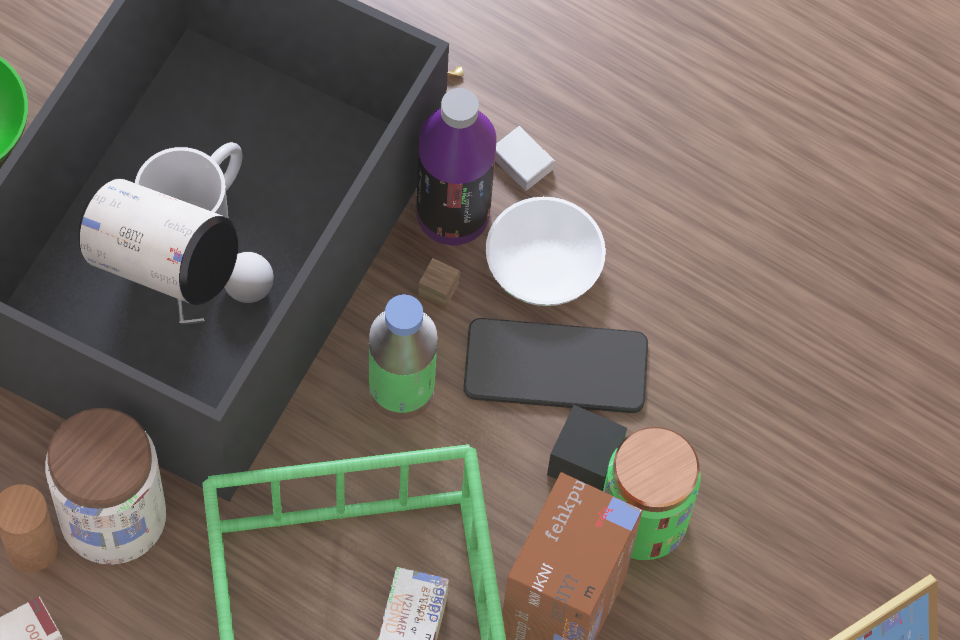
What depth would a depth sensor at the camera report for the box at <570, 565>? Reply in plain English.

Roughly 208 cm.

Looking at this photo, what's the depth of the cube at <439, 282>? Reply in plain English.

233 cm from the camera.

Tell me the distance from the camera to the bottle at <455, 170>. Reply in plain English.

225 cm from the camera.

Tell me how far into the scene the jar at <656, 487> sits, measured from the camera. Reply in plain English.

About 216 cm.

